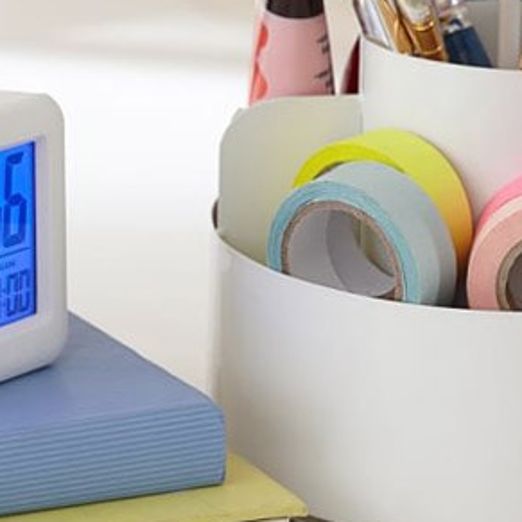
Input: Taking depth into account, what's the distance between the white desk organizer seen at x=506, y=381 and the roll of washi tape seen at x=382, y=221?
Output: about 0.06 meters
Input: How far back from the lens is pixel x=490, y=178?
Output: about 1.02 meters
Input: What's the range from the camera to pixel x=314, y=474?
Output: about 1.01 meters
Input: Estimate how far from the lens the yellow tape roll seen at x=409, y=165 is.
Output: about 1.01 meters
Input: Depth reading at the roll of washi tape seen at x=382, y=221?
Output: about 0.98 meters
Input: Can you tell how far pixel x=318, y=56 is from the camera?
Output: about 1.12 meters
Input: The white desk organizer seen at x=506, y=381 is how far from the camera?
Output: about 0.98 meters
